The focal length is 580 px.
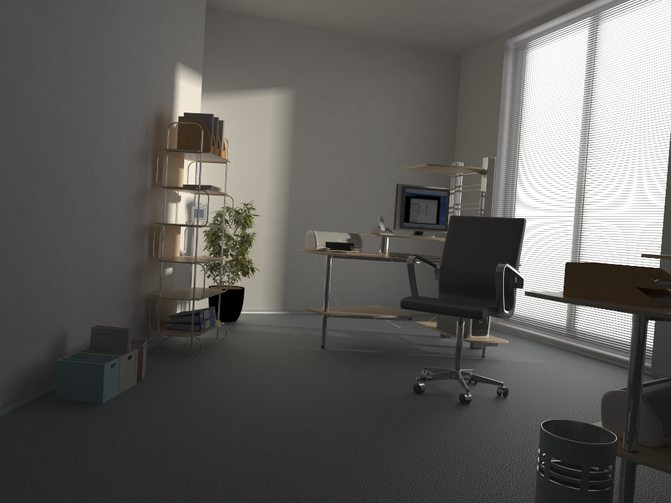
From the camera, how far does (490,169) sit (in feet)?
15.4

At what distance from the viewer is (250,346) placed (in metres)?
4.34

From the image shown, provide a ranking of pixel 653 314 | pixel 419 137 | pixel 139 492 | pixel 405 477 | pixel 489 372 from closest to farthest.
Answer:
pixel 653 314, pixel 139 492, pixel 405 477, pixel 489 372, pixel 419 137

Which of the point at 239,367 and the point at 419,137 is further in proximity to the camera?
the point at 419,137

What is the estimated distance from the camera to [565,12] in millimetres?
5134

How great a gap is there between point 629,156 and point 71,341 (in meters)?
4.25

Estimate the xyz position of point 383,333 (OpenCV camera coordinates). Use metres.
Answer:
(0.43, 0.74, 5.21)

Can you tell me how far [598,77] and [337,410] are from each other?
145 inches

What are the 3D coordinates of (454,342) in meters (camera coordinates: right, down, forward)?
(1.02, 0.78, 4.97)

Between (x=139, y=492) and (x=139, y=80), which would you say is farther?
(x=139, y=80)

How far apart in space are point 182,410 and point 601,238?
11.8ft

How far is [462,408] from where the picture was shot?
10.2 feet

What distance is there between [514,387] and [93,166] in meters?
2.82

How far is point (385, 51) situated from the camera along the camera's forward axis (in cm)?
633

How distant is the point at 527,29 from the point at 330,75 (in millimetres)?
1990

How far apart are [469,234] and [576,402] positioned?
1160mm

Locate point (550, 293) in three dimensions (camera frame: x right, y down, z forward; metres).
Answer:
(0.76, 0.15, 2.05)

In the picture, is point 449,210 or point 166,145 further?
point 449,210

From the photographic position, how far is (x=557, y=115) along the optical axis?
530cm

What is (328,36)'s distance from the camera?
240 inches

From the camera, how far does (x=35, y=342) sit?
2.82 metres

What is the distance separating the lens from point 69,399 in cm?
283

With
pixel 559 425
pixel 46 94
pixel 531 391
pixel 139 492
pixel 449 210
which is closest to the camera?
pixel 559 425
